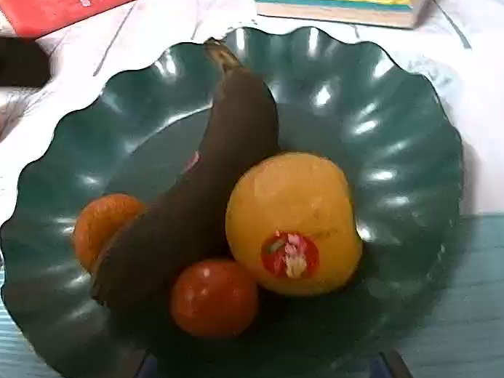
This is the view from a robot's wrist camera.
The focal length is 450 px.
**Question:** which is wider irl, the tomato at 215,295 or the yellow fruit at 292,232?
**Answer:** The yellow fruit.

**Question:** Toward the yellow fruit at 292,232: must the dark long fruit at 179,230 shift left or right in the frame?
**Answer:** Right.

**Question:** The dark green plate at 348,105 is fixed. To meet it, should the yellow fruit at 292,232 go farther from the camera or closer to the camera? Reply with one of those two words.
**Answer:** Farther.

**Question:** Regarding the picture, is the dark green plate at 348,105 down or up from the tomato at 215,295?
**Answer:** Up.

**Question:** The dark long fruit at 179,230 is fixed in place; which horizontal direction should the dark green plate at 348,105 be shifted to reach it?
**Answer:** Left.

**Question:** Which is it for the dark green plate at 348,105 to reach the tomato at 215,295: farther from the camera, or closer to it?
**Answer:** Closer.

